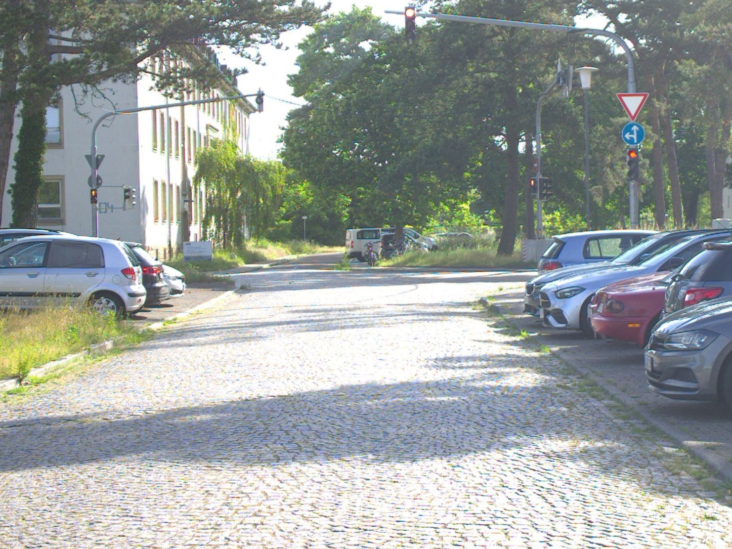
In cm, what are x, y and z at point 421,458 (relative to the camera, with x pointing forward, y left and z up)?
(1127, -37, -122)

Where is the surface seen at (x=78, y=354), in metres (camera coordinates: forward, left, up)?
(21.48, 3.63, -1.00)

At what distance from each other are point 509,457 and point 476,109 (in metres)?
59.2

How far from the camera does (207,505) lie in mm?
9271

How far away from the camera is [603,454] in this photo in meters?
11.6

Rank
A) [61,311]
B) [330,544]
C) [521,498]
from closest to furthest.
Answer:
1. [330,544]
2. [521,498]
3. [61,311]

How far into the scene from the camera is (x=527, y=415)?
14.0 m

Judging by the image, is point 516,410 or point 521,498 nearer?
point 521,498

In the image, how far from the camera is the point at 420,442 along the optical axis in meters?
12.2

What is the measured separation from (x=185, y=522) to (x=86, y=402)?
7.06 metres

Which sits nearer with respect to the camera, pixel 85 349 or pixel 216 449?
pixel 216 449

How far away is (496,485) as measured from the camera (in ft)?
32.9

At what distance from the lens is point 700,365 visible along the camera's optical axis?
13471 mm

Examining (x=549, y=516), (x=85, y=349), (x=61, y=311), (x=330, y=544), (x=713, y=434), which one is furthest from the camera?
(x=61, y=311)

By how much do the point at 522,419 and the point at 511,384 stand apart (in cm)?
335

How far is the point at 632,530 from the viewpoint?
8.60 m

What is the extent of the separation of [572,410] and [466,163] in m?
59.7

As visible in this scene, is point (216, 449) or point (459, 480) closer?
point (459, 480)

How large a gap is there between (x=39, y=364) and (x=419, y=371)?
4059 millimetres

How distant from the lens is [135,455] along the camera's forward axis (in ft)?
37.7

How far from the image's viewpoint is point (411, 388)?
53.5 ft

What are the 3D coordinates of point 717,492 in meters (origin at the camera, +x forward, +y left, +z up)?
(10.37, -2.16, -1.33)

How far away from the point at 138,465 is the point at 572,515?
328 centimetres
